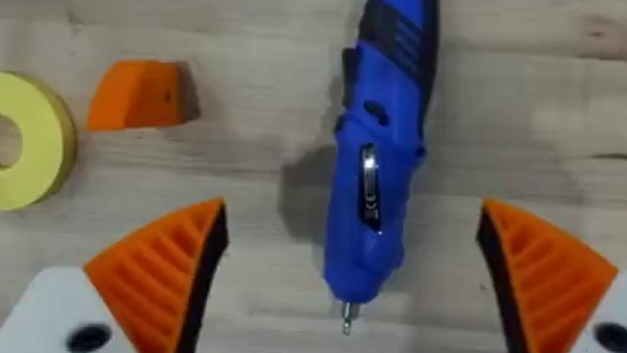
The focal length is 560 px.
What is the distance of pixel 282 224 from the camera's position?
0.38 m

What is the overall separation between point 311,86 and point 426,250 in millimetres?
132

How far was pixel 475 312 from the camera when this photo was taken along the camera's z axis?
37.3 centimetres

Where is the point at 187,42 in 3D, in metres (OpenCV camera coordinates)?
(-0.081, -0.087, 0.367)

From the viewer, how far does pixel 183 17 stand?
0.37 metres

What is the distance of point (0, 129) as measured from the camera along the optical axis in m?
0.38

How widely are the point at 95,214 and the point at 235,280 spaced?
10.4 centimetres

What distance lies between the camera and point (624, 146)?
1.156 feet

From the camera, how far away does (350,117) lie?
0.33 m

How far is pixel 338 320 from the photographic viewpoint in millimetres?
380

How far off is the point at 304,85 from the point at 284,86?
0.043ft

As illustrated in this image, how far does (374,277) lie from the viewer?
0.34 meters

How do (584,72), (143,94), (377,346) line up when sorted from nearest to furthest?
(143,94), (584,72), (377,346)

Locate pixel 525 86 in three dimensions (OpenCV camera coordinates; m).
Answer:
(0.135, -0.057, 0.351)

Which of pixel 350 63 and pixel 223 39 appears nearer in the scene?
pixel 350 63

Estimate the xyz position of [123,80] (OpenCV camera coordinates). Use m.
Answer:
(-0.101, -0.051, 0.304)

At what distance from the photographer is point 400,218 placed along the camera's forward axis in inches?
13.24

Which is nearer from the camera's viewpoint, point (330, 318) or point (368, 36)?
point (368, 36)

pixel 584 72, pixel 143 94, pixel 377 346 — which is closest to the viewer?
pixel 143 94

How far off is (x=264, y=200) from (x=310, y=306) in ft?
0.26

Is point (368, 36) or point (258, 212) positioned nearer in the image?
point (368, 36)

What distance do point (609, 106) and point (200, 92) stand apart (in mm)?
263

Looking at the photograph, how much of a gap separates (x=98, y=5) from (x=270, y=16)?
0.11m
